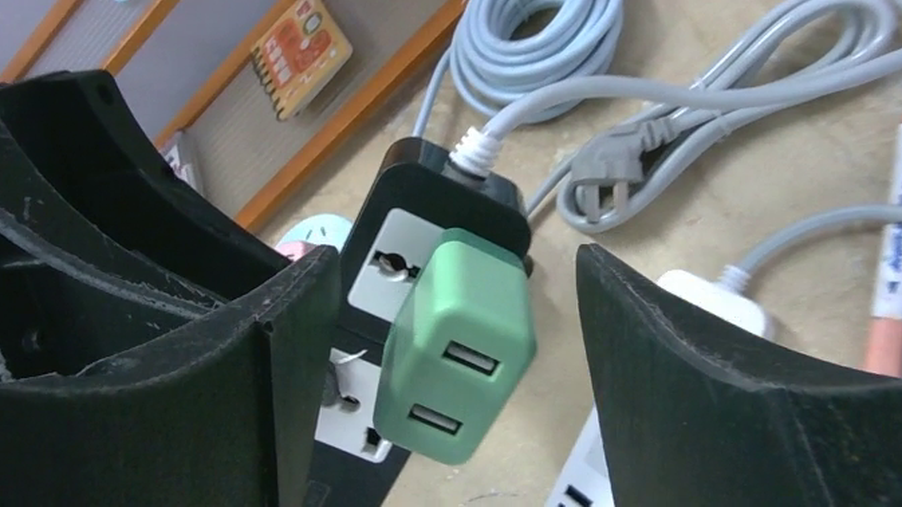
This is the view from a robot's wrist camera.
- If someone viewed this photo upside down, would the green plug located at (459,353) look lower than the white power strip located at (576,476) to them?
[A] yes
[B] no
- A
- Were the two exactly the same model, which would appear tinier in this gripper's view, the white power strip located at (576,476) or the green plug located at (459,353)?
[A] the green plug
[B] the white power strip
- B
